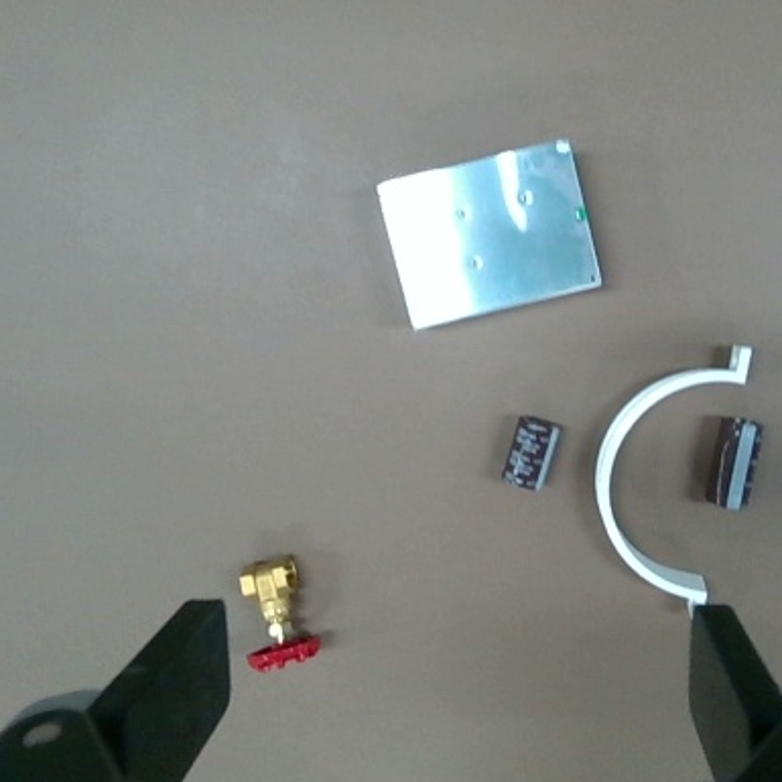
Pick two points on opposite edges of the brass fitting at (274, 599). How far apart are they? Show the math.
True size ≈ 5.8 cm
Endpoints: (265, 562), (284, 639)
Size in the image = √((284 - 265)² + (639 - 562)²) = 79 px
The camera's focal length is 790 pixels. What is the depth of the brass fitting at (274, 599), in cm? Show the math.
Depth = focal length × true size / size in the image = 790 × 5.8 / 79 = 58.0 cm
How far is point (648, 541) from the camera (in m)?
0.584
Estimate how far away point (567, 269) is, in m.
0.526
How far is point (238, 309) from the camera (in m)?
0.568
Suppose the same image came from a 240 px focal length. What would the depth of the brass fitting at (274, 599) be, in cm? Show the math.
Depth = focal length × true size / size in the image = 240 × 5.8 / 79 = 17.6 cm
